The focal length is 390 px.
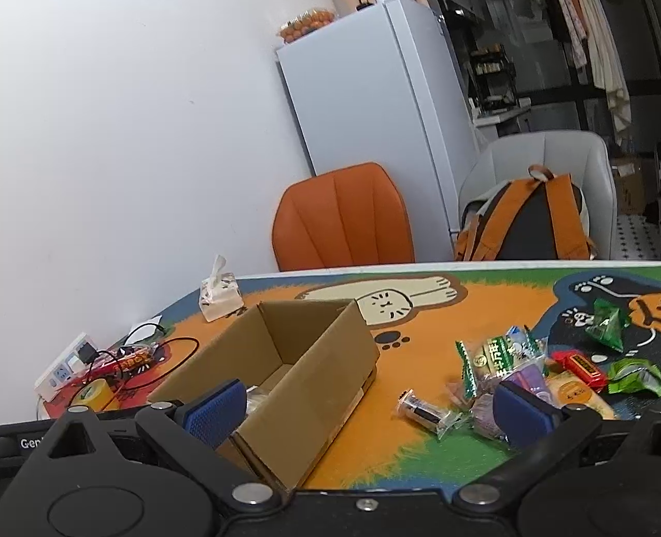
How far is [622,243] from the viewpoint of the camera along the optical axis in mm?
1900

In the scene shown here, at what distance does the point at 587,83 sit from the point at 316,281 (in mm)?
2995

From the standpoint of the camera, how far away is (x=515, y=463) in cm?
6.0

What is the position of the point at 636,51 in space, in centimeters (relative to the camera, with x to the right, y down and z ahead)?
(231.7, -177.1, 194.9)

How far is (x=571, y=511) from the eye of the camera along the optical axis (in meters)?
0.042

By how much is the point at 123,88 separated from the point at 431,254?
1.161 m

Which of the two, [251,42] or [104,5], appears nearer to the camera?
[104,5]

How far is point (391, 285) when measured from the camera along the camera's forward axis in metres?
0.668

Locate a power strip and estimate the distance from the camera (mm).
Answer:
(64,370), 711 mm

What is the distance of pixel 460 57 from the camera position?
8.917 ft

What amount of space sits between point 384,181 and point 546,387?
3.439ft

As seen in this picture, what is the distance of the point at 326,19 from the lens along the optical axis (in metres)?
1.206

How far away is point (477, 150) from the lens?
1.517 meters

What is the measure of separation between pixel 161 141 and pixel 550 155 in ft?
3.561

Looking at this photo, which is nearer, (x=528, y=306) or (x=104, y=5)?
(x=528, y=306)

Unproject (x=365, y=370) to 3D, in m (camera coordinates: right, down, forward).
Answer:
(0.036, 0.107, 0.397)

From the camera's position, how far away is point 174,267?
1062 millimetres

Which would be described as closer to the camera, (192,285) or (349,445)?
(349,445)

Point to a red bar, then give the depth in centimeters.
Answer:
(579, 365), 30.4 centimeters
